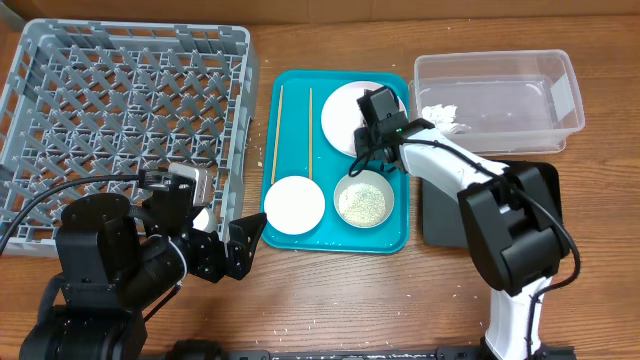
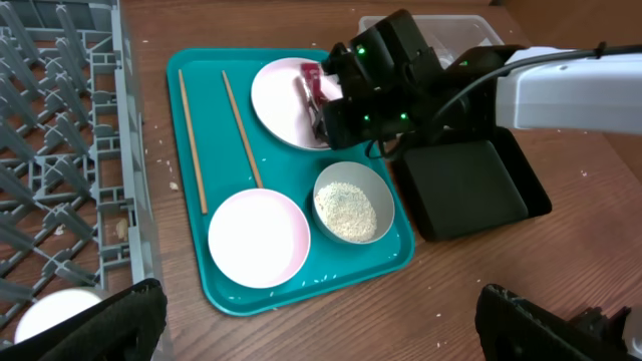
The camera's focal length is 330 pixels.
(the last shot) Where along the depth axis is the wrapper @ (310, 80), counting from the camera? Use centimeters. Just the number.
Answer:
54.0
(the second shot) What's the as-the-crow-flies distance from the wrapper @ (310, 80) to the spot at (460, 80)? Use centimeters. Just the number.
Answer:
29.5
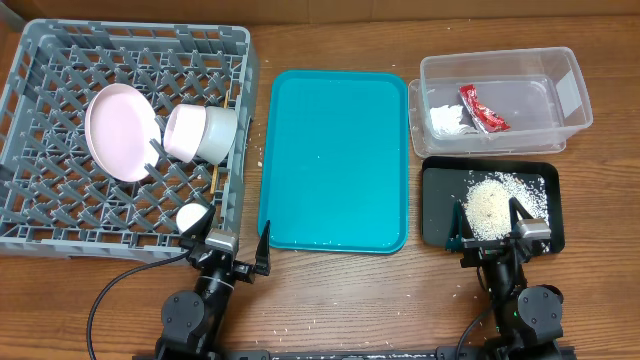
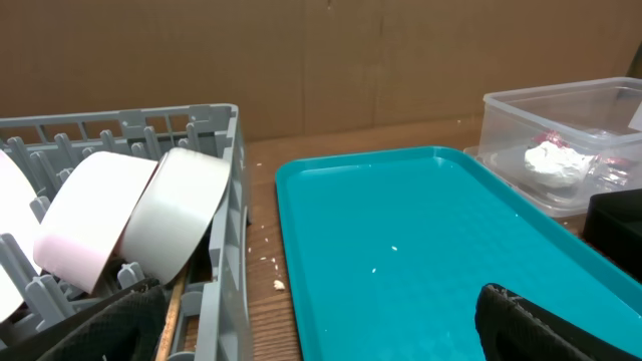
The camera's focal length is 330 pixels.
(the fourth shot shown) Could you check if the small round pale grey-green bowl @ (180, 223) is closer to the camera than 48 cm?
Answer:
yes
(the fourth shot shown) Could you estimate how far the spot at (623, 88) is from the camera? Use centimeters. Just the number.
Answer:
55.0
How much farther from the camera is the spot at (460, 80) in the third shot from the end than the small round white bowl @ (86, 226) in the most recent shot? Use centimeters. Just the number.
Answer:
6.9
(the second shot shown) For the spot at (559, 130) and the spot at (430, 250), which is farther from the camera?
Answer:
spot at (559, 130)
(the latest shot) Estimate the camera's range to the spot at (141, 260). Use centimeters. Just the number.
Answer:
23.6
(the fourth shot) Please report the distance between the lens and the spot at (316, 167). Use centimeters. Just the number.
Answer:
50.2
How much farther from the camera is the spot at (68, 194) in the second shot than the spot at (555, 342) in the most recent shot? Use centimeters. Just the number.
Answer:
30.3
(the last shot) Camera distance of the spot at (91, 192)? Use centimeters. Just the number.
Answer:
23.4
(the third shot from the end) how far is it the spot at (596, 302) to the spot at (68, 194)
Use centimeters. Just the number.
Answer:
81.5
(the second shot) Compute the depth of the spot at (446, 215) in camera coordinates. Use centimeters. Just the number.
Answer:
54.4
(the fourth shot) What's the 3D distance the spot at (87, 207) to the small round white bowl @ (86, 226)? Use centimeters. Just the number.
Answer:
1.4
